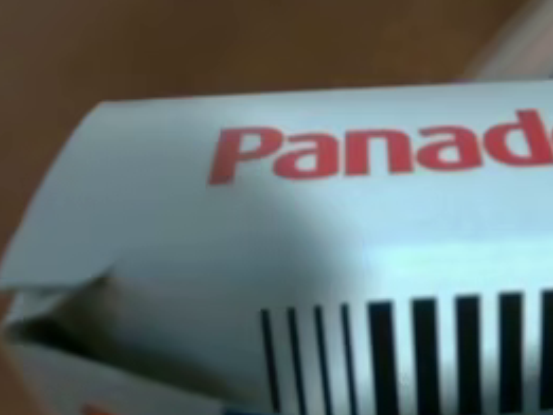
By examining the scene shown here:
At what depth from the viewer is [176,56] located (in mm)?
338

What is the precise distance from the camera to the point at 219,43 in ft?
1.096

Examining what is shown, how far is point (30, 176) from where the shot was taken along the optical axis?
13.57 inches

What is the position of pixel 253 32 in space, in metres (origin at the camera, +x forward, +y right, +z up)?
(0.331, -0.009, 0.080)

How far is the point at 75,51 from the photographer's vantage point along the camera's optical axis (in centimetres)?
35.2

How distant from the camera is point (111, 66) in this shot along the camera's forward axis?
34.6 centimetres

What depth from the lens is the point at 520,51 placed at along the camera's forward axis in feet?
0.966

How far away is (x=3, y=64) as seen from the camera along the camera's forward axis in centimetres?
36.0

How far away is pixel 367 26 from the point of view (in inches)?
12.45

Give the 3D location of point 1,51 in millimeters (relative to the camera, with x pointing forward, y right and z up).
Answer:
(362, -125, 72)

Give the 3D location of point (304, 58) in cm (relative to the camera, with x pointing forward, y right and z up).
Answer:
(32.1, 1.4, 6.7)

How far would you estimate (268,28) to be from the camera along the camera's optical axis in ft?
1.080
